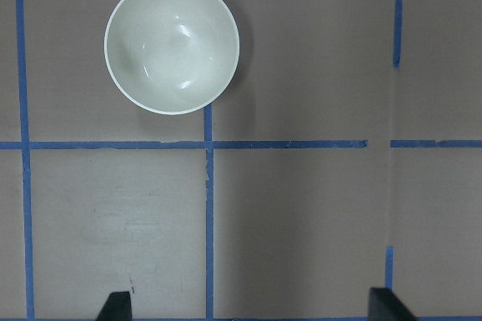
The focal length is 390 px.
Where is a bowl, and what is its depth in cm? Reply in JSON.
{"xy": [171, 38], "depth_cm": 49.6}
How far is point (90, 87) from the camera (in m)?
0.50
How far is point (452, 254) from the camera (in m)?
0.52
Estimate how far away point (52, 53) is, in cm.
49.8
